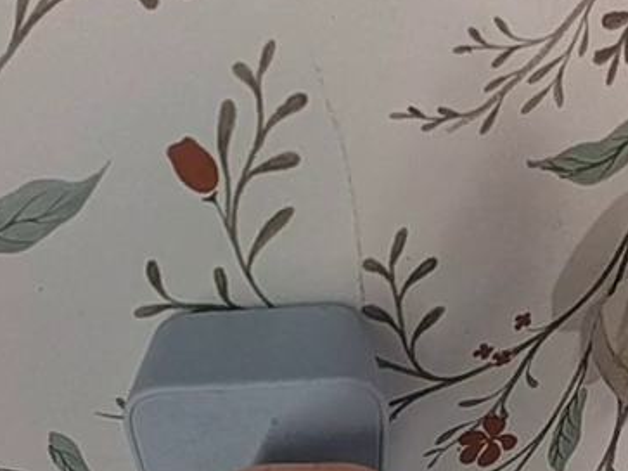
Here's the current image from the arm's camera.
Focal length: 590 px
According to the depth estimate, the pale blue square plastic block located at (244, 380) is 90 mm from the camera.
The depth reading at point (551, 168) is 104 mm.
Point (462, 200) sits 106 mm from the camera.
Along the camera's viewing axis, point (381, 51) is 95 mm out.
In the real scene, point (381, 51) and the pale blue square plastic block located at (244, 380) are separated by 58 mm, point to point.
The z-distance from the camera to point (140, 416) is 90 mm.
